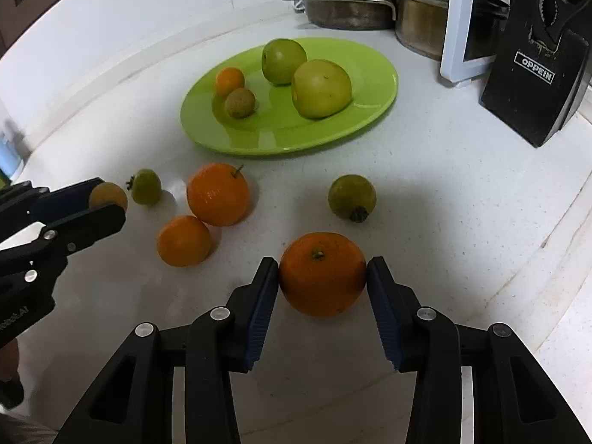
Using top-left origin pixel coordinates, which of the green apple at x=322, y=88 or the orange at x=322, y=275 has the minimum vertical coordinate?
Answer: the green apple
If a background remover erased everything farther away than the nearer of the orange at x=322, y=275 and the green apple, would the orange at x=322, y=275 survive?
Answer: yes
